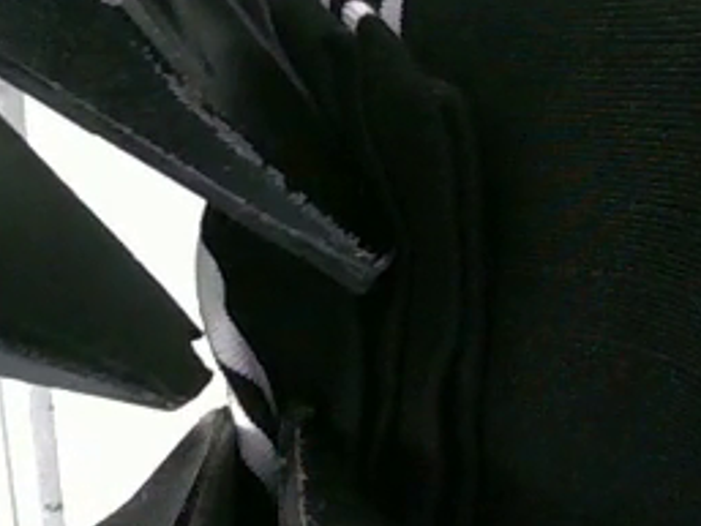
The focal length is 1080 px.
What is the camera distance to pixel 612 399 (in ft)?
0.379

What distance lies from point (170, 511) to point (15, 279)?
0.114 feet

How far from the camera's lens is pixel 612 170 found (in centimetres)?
11.1

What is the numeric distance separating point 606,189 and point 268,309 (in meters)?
0.049

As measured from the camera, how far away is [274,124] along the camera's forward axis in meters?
0.114

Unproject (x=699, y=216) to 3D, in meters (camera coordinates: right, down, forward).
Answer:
(0.033, -0.004, 0.104)

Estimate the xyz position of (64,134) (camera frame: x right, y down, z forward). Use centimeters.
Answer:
(-5.9, -2.6, 21.8)

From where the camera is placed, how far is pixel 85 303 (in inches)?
5.08

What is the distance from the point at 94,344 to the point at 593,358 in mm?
57

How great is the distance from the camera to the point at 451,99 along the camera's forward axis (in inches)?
4.93

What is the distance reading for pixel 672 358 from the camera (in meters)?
0.109

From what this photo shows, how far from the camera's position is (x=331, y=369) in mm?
139

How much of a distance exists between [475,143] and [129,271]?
1.90 inches

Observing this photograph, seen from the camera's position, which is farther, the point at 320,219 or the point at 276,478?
the point at 276,478

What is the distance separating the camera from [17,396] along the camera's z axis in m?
0.270

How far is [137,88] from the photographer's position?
9.6cm

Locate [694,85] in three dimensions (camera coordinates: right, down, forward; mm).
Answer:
(32, -17, 103)

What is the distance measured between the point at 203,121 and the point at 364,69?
36mm
